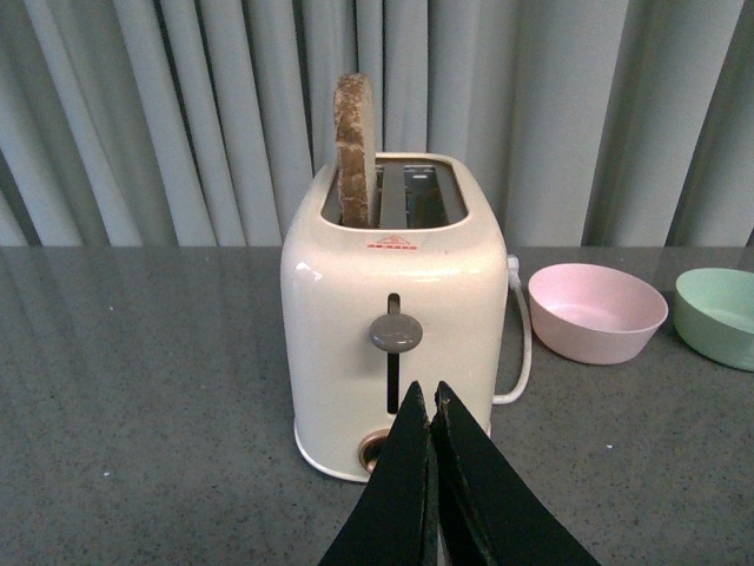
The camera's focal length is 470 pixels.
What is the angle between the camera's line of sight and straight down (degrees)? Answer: 61
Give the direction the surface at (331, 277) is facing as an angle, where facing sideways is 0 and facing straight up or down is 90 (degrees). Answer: 34
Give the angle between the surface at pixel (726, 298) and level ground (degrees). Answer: 60
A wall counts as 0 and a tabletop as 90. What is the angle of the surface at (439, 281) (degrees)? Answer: 30
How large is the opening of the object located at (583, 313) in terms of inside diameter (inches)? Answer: 4
